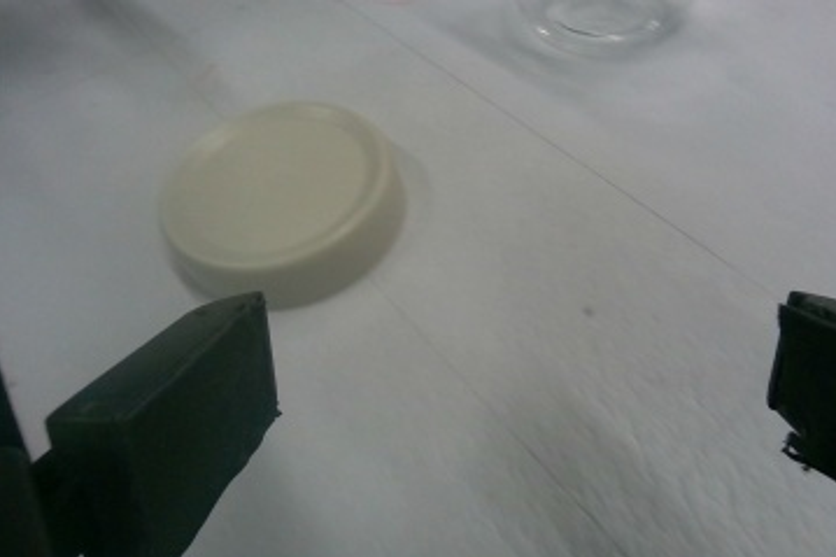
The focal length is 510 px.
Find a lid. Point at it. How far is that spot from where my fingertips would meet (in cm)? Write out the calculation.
Where the fingertips would meet: at (514, 308), depth: about 11.2 cm
Lid: at (280, 199), depth: about 17.1 cm
Ahead = object depth - fingertip depth = 17.1 - 11.2 = 5.9 cm
Right of the fingertips: about -7.4 cm
Down from the fingertips: about -3.3 cm
Total distance = sqrt(ahead^2 + right^2 + down^2) = sqrt(5.9^2 + (-7.4)^2 + (-3.3)^2) = 10.0 cm
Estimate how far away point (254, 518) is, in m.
0.135
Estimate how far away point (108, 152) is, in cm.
21.6
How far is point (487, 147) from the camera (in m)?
0.207
